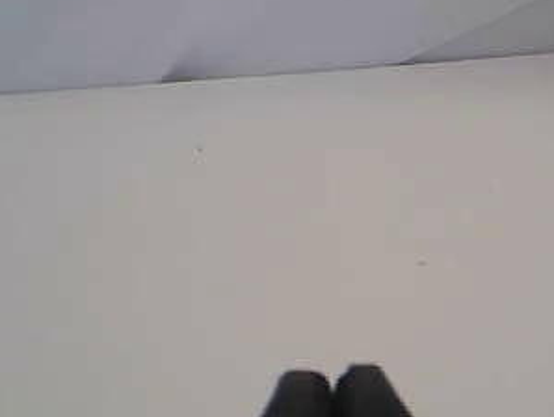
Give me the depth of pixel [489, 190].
54.3 centimeters
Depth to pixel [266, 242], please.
51.7 centimeters
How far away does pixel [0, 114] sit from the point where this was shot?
70.9 centimeters
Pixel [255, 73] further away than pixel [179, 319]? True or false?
true
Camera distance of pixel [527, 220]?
51.0 centimeters
